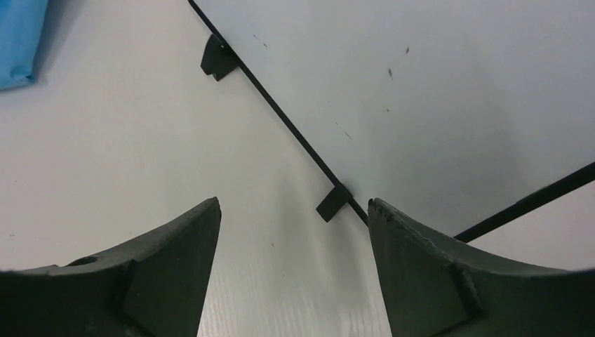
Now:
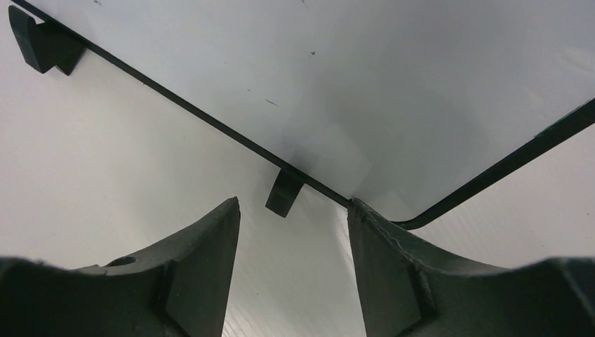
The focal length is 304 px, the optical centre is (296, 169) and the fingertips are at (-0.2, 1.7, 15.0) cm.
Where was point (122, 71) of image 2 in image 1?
[253, 86]
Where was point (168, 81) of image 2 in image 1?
[288, 100]
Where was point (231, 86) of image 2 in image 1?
[326, 118]
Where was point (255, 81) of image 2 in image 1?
[342, 119]
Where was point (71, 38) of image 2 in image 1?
[233, 59]
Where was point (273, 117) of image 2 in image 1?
[346, 146]
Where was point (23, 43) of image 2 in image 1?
[206, 56]
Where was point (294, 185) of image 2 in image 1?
[342, 199]
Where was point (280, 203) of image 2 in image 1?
[326, 211]
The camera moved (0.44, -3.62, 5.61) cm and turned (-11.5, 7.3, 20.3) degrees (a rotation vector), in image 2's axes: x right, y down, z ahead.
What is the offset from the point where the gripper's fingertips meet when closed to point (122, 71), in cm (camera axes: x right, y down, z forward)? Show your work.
Match in image 1: (253, 86)
Lens distortion: small
With the camera's turn undone = (253, 86) rotated by (11.5, -7.3, -20.3) degrees = (168, 43)
Parallax in x = 168 - 122 = 46 px
Pixels from centre = 168 - 296 = -128 px
Depth = (focal length · move right - pixels from centre · move ahead) / parallax = (304 · 0.44 - (-128) · 5.61) / 46 = (133.76 - (-718.08)) / 46 = 851.84 / 46 = 18.5 cm
Right of the camera = (x - centre x) · depth / focal length = (122 - 296) · 18.5 / 304 = -10.6 cm
Down from the camera = (y - centre y) · depth / focal length = (71 - 169) · 18.5 / 304 = -6.0 cm
Offset = (right, down, depth) - fingertips = (-10.6, -6.0, 18.5) - (-0.2, 1.7, 15.0) = (-10.4, -7.7, 3.5) cm
Between the fingers? no
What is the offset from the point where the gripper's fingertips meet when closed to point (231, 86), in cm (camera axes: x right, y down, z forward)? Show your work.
Match in image 1: (326, 118)
Lens distortion: small
With the camera's turn undone = (326, 118) rotated by (11.5, -7.3, -20.3) degrees = (257, 53)
Parallax in y = 53 - 86 = -33 px
Pixels from centre = 53 - 169 = -116 px
Depth = (focal length · move down - pixels from centre · move ahead) / parallax = (304 · (-3.62) - (-116) · 5.61) / (-33) = (-1100.48 - (-650.76)) / (-33) = -449.72 / (-33) = 13.6 cm
Right of the camera = (x - centre x) · depth / focal length = (231 - 296) · 13.6 / 304 = -2.9 cm
Down from the camera = (y - centre y) · depth / focal length = (86 - 169) · 13.6 / 304 = -3.7 cm
Offset = (right, down, depth) - fingertips = (-2.9, -3.7, 13.6) - (-0.2, 1.7, 15.0) = (-2.7, -5.4, -1.4) cm
Between the fingers? no
